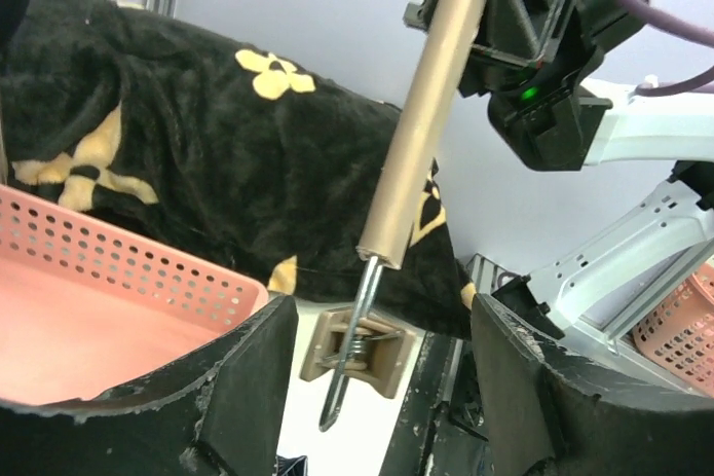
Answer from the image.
**Question:** Which way, right or left, should you tell someone standing behind the camera and facing the same way to turn so the pink basket @ <83, 303> is straight ahead?
**Answer:** left

**Question:** Which way should I slide the crop box to centre the pink basket @ <83, 303>, left or right?
**Answer:** left

